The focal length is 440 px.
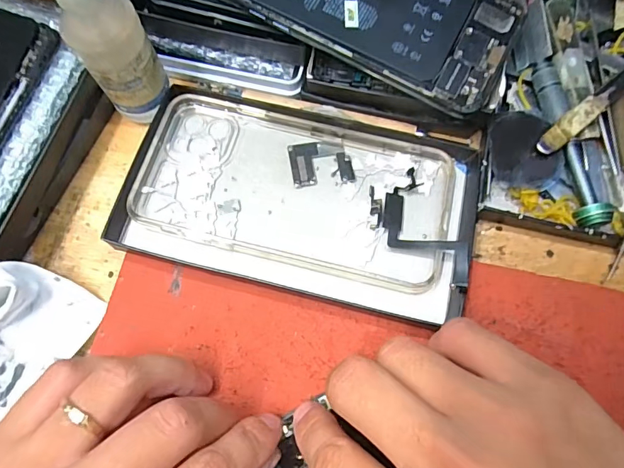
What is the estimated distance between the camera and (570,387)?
0.476 ft

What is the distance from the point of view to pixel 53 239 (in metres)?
0.238

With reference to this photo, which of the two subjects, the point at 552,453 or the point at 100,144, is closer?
the point at 552,453

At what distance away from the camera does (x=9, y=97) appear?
0.214 m

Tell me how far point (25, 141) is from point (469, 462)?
0.774 feet

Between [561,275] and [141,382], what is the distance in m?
0.207

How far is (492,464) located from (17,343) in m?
0.211

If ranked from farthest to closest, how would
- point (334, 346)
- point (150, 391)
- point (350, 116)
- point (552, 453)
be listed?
point (350, 116) > point (334, 346) > point (150, 391) > point (552, 453)

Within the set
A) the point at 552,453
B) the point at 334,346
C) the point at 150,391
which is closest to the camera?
the point at 552,453

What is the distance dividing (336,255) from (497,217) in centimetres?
9.0

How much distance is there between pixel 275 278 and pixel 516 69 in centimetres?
18.2

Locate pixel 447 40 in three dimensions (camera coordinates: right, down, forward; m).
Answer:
(0.067, -0.096, 0.221)

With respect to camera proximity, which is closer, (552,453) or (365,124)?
(552,453)

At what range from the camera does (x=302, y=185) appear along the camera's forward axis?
0.780ft

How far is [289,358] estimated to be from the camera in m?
0.215

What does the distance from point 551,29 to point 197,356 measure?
25.9cm

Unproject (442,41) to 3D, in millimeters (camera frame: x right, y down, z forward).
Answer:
(65, -96, 221)

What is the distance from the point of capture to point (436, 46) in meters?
0.220

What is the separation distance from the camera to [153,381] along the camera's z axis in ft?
0.568

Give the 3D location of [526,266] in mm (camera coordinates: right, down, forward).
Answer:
(112, 17, 232)

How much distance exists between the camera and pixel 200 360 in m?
0.213

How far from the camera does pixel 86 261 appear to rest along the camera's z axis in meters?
0.235

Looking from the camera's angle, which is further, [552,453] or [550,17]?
[550,17]
